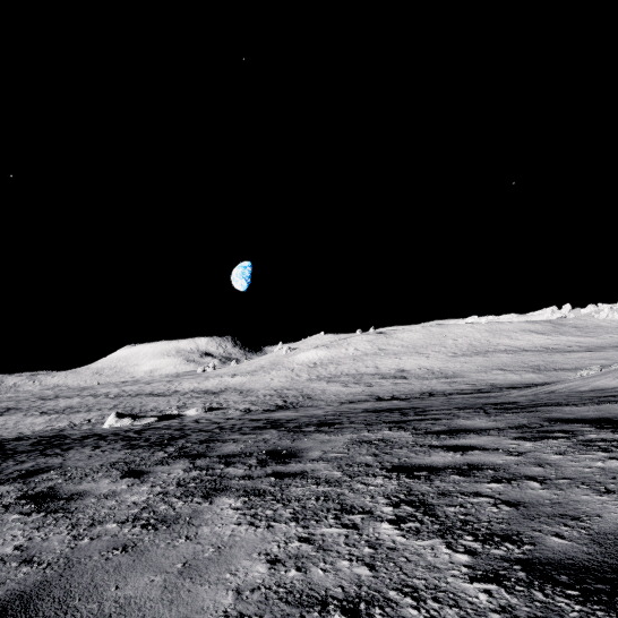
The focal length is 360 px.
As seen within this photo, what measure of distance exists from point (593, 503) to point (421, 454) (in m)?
2.06

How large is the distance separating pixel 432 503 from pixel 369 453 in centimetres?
211

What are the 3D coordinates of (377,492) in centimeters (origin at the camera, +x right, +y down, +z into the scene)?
(54, 144, 282)

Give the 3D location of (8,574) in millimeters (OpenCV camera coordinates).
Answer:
(-1691, 1506, 2150)

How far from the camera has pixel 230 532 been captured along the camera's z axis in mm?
2377

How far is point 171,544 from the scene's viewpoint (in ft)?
7.53

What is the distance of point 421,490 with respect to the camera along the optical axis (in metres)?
2.74

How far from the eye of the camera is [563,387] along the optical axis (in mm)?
10463

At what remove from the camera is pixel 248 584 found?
169 cm

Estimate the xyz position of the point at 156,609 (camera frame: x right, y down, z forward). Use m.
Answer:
(-0.64, 1.27, 1.58)

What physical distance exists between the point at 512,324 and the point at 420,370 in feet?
127

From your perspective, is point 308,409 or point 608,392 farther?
point 308,409

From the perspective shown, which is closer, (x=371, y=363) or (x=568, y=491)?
(x=568, y=491)

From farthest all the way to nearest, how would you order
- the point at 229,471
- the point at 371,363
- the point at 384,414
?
1. the point at 371,363
2. the point at 384,414
3. the point at 229,471

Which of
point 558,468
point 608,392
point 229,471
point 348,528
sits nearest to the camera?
point 348,528

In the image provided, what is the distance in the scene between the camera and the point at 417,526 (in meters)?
2.08

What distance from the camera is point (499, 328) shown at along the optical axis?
73569mm

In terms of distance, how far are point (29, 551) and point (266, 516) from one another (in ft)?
5.02

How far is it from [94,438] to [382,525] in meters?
14.9

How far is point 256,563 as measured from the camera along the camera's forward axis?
189cm

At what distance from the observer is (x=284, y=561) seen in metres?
1.86

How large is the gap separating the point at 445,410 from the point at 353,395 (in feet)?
91.8
